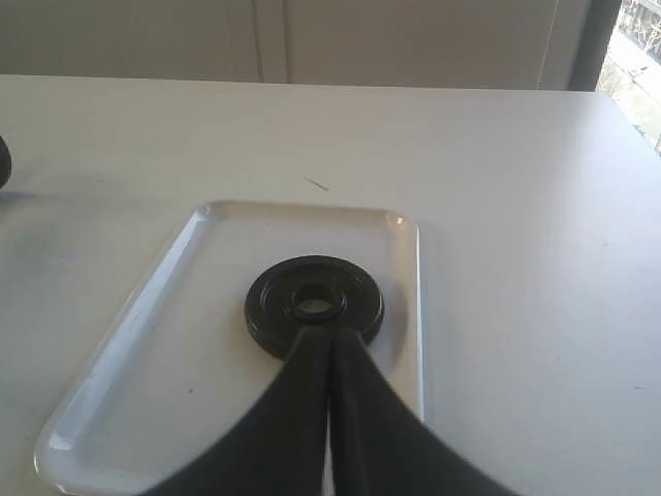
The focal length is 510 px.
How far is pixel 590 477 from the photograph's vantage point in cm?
20.3

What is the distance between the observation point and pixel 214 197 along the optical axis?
0.404 m

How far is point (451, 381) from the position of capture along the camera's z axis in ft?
0.817

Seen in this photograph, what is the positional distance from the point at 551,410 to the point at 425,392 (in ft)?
0.182

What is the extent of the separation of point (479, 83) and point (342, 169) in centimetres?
40.2

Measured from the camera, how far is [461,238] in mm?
344

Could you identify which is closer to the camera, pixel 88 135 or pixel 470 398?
pixel 470 398

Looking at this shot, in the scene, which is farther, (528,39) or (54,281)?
(528,39)

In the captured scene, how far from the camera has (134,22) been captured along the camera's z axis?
728 mm

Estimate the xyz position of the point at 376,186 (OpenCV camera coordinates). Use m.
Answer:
(0.038, -0.032, 0.411)

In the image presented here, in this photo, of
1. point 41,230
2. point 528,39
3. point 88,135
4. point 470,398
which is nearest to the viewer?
point 470,398

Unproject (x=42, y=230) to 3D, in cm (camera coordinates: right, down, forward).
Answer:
(-20.9, 0.3, 37.4)

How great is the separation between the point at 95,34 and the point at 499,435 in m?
0.754

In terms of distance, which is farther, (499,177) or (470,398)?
(499,177)

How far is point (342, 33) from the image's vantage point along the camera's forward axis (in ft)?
2.334

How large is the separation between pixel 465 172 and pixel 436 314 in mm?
175

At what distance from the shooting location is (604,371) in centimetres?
24.7

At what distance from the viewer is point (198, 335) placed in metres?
0.269

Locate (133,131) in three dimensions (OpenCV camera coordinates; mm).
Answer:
(-199, -96, 519)

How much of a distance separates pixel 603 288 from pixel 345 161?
0.231m

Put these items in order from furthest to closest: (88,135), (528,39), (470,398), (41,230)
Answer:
1. (528,39)
2. (88,135)
3. (41,230)
4. (470,398)

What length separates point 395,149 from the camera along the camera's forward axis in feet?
1.525

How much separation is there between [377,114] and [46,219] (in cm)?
32.3
